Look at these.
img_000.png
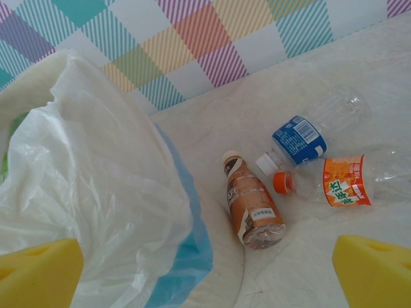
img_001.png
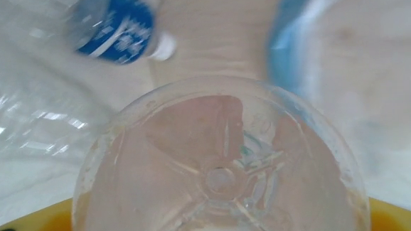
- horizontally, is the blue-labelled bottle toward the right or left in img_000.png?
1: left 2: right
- 2
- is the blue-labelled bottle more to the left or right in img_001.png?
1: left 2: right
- 1
